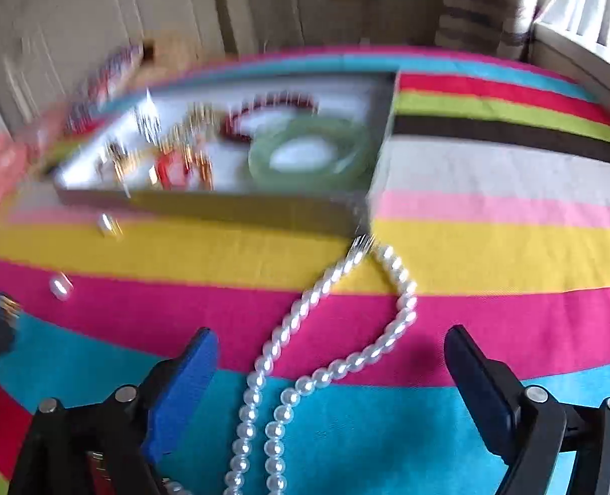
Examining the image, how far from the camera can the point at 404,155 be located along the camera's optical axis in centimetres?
20.1

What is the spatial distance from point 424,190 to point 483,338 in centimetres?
9.8

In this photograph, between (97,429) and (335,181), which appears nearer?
(97,429)

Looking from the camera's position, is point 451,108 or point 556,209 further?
point 451,108

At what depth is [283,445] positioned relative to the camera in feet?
0.344

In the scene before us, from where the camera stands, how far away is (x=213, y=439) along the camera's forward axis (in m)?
0.109

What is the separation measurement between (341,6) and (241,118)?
88.7 centimetres

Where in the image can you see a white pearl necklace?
(280, 359)

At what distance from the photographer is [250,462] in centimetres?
10.2

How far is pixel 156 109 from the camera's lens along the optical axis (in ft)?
1.068

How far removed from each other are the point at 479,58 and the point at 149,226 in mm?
459

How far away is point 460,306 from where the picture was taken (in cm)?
12.9

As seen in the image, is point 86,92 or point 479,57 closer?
point 479,57

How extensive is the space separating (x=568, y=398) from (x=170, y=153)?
0.998 feet

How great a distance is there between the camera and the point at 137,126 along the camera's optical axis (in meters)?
0.309

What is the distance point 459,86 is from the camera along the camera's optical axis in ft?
0.881

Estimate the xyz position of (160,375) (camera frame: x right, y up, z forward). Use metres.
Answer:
(-0.044, -0.038, 0.080)

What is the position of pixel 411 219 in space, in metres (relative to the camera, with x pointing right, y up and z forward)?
(0.059, 0.016, 0.165)
